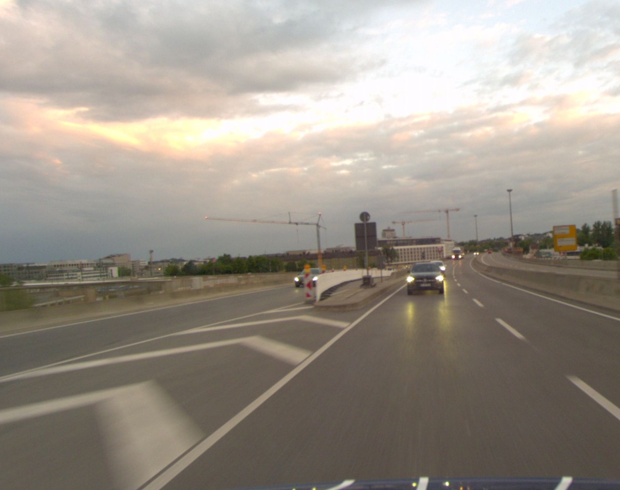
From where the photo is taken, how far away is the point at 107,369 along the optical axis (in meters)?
8.64

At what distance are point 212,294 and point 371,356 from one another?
19.8 meters

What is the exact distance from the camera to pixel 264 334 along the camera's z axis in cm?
1128

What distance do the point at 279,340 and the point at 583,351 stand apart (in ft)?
21.9

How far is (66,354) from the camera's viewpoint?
34.6 feet

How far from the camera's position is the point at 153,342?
453 inches

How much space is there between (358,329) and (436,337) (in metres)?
2.15

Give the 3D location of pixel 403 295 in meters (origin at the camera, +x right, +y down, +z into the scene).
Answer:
(4.84, 2.56, 21.21)

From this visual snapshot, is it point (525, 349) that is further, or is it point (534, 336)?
point (534, 336)

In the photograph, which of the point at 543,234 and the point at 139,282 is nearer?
the point at 139,282

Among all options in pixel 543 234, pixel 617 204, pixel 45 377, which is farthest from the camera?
pixel 543 234

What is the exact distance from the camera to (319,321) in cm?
1319

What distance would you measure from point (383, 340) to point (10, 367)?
23.1ft

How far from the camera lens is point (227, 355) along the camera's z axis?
8988mm

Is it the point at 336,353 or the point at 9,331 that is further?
the point at 9,331

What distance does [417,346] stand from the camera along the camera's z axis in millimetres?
8730

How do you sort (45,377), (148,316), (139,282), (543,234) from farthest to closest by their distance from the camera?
(543,234) > (139,282) > (148,316) > (45,377)

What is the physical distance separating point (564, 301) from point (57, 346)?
15.7m

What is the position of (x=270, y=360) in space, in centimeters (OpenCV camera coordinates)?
(-63, 212, 814)

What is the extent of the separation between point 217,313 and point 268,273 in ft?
84.3

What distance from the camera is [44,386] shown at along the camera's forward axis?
770cm

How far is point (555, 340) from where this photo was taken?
8.06 metres

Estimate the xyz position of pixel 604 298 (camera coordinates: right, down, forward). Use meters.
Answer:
(9.62, 1.73, 11.90)
